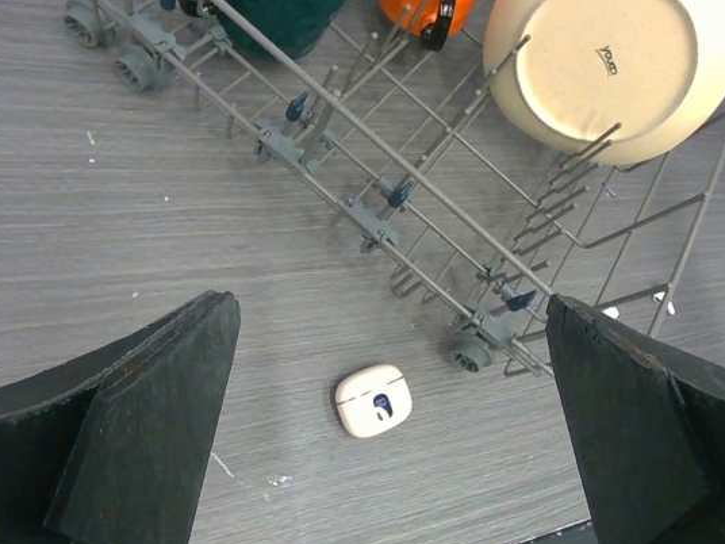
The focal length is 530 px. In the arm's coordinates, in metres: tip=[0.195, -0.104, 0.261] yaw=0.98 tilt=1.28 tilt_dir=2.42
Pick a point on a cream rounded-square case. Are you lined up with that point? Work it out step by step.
Cream rounded-square case: at (375, 399)
Where the gripper would land if lowered straight down: (257, 391)
Offset right in the image ≈ 0.077 m
Offset up in the image ≈ -0.006 m
Image right, in the arm's axes = (cos(yaw), sin(yaw)) = (cos(0.98), sin(0.98)) = (0.557, 0.830)
Image up, in the arm's axes = (-sin(yaw), cos(yaw)) = (-0.830, 0.557)
Move = offset right × image right + offset up × image up = 0.077 × (0.557, 0.830) + (-0.006) × (-0.830, 0.557) = (0.048, 0.061) m
Target = tip + move = (0.195, -0.104) + (0.048, 0.061) = (0.243, -0.043) m
Distance to move = √(0.048² + 0.061²) = 0.078 m
Lined up (within 0.02 m)? 0.078 ≥ 0.02, so no
